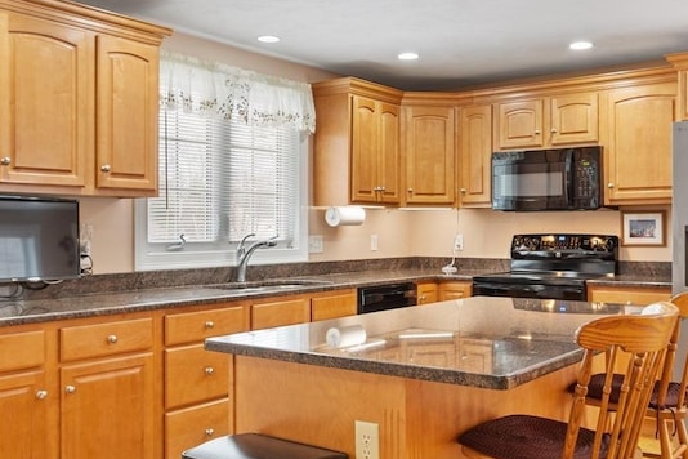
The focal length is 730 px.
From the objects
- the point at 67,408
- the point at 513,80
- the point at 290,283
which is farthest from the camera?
the point at 513,80

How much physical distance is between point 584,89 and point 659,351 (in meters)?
3.41

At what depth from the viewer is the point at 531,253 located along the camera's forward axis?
209 inches

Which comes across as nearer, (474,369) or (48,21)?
(474,369)

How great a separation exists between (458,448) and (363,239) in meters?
3.63

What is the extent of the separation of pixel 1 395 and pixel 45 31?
5.04 feet

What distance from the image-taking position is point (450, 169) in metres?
5.45

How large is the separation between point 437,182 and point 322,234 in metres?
0.95

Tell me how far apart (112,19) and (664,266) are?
370cm

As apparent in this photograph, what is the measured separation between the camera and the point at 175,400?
3.44 metres

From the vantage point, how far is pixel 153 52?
3664 mm

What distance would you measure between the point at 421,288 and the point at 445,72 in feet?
5.22

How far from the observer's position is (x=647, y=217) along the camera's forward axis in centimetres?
485

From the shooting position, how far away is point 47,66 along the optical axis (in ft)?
10.6

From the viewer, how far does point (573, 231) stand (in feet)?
17.1

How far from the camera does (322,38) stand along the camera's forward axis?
438 cm

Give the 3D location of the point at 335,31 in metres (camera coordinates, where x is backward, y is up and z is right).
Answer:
(-4.22, 1.14, -0.05)

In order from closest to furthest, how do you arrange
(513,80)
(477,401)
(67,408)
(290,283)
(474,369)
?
(474,369), (477,401), (67,408), (290,283), (513,80)

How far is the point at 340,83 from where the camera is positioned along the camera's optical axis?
4.95m

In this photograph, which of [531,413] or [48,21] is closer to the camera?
[531,413]

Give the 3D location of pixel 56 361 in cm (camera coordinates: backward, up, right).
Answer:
(-296, -53, -115)

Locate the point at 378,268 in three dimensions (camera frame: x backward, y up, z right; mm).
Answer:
(-5718, -308, 268)
